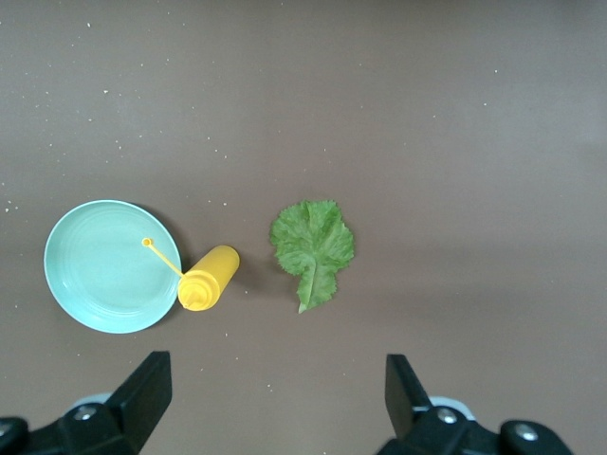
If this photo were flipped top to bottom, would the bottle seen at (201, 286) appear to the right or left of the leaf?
left
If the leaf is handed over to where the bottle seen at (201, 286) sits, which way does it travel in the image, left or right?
left
